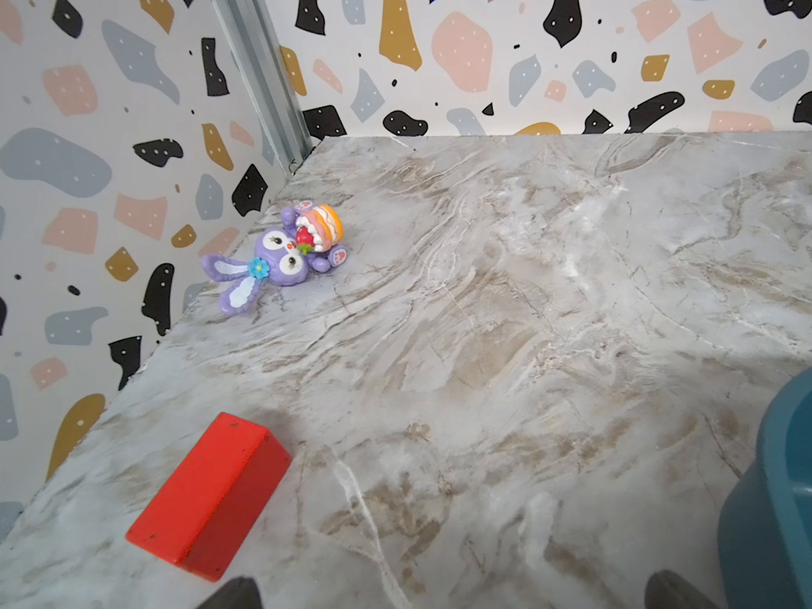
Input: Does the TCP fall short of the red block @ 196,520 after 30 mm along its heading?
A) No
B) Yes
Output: B) Yes
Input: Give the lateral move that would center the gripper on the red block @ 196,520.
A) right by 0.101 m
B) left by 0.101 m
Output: B) left by 0.101 m
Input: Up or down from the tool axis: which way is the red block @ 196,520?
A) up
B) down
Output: B) down
